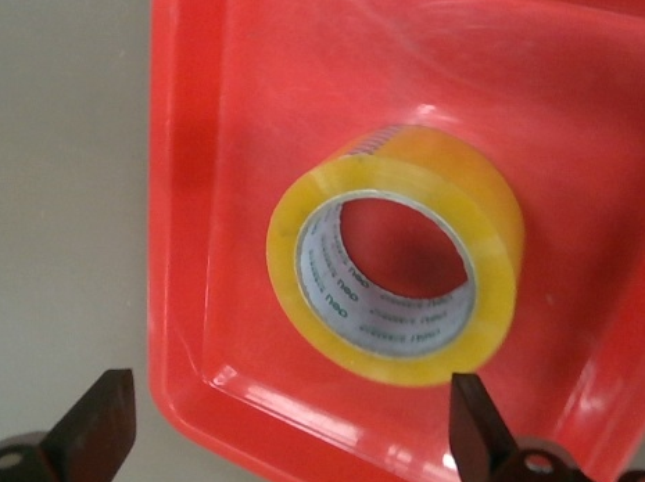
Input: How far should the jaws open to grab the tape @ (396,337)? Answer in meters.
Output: Best guess: 0.119 meters.
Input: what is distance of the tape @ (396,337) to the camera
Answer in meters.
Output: The tape @ (396,337) sits about 0.258 meters away.
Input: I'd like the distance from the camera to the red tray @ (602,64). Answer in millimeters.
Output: The camera is 214 millimeters from the red tray @ (602,64).
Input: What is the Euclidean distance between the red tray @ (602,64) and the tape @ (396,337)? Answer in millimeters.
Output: Roughly 151 millimeters in a straight line.
